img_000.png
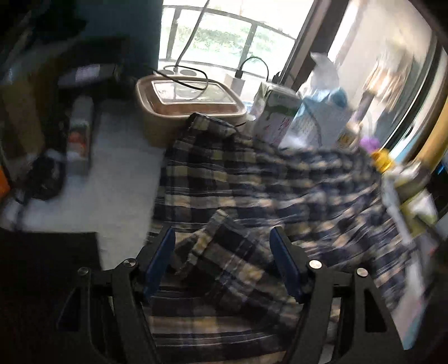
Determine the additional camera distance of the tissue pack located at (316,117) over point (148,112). The tissue pack located at (316,117) is 0.131 m farther back.
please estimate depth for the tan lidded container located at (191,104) Maybe 0.213 m.
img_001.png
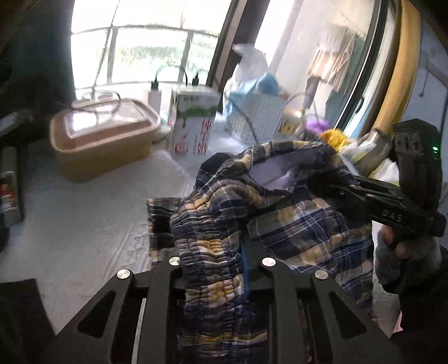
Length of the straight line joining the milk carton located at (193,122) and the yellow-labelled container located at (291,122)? My estimate is 0.258 m.
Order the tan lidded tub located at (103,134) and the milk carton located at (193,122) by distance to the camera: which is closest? That would be the tan lidded tub.
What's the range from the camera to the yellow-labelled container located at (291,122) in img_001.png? Looks like 0.372 m.
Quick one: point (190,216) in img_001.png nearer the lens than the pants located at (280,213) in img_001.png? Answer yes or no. yes
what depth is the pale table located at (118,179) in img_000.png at 0.173 m or so.
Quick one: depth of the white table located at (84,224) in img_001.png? That's 0.138 m.
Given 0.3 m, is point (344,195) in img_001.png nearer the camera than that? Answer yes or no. yes
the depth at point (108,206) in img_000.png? Maybe 0.151 m.
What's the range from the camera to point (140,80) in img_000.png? It's 0.197 m away.
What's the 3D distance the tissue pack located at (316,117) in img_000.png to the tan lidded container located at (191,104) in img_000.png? That's roughly 0.272 m.
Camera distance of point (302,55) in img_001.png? Maybe 1.407 m.
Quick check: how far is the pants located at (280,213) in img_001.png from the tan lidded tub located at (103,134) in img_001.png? That's roughly 0.212 m.
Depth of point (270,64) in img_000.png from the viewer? The camera is 1.604 m from point (270,64) in img_000.png.
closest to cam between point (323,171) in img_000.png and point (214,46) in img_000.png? Should be point (323,171) in img_000.png.
